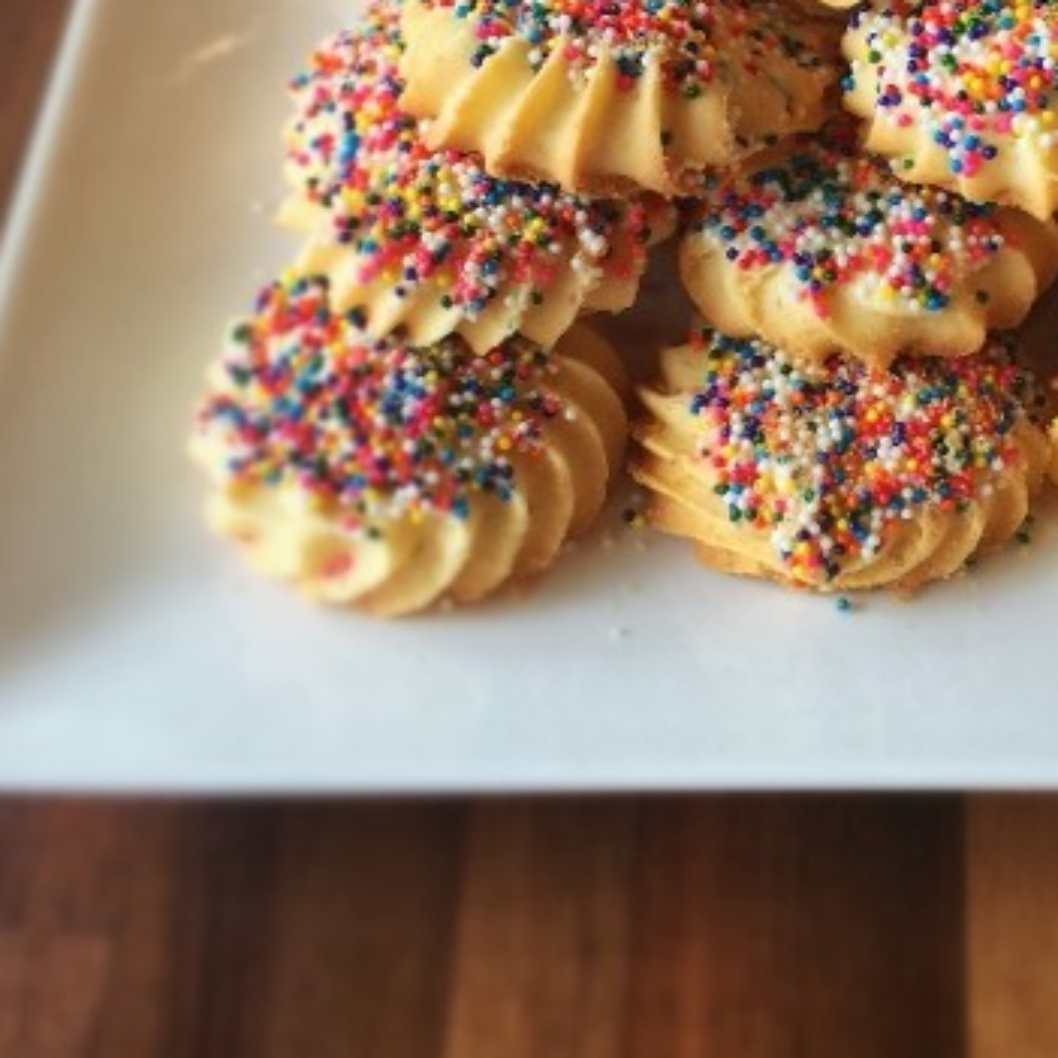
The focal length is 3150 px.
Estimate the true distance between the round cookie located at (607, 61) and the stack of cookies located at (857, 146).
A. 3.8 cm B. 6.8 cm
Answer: A
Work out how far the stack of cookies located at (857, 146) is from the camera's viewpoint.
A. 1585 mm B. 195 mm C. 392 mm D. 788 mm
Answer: C
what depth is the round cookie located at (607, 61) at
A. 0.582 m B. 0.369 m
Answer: B
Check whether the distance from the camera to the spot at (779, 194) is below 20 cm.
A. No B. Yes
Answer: A
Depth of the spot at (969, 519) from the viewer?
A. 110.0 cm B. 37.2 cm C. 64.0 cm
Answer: B
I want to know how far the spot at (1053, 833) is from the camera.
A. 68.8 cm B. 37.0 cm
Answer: B
